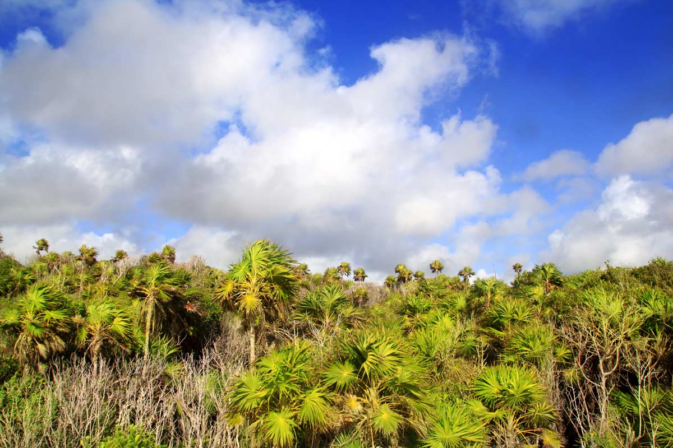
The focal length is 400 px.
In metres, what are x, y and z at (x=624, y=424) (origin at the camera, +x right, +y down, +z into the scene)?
(10.50, 7.33, 14.48)

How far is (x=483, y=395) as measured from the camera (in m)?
14.8

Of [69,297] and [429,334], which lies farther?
[69,297]

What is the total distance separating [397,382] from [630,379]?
1314 centimetres

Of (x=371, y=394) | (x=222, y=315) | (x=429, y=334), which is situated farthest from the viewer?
(x=222, y=315)

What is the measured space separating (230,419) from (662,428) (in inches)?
527

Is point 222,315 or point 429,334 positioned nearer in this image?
point 429,334

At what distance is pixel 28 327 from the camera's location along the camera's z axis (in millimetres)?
14484

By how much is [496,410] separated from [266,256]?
10.2m

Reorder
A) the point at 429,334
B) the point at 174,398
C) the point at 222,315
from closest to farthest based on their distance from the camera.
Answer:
the point at 174,398, the point at 429,334, the point at 222,315

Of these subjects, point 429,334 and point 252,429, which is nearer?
point 252,429

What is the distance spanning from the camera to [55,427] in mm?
12305

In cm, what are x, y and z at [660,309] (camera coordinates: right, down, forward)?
(1227, 324, 1505)

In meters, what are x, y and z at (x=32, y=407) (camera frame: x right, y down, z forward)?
(-9.71, 5.88, 12.70)

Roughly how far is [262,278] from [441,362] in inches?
362

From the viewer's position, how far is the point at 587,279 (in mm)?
22781

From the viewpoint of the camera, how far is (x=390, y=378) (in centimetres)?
1033

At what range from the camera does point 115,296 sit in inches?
1098

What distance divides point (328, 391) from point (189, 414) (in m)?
4.21

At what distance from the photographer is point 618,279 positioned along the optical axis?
2162cm

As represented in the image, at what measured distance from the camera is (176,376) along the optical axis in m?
16.3

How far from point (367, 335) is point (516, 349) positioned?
10.0m

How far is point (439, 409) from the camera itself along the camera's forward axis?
12742mm
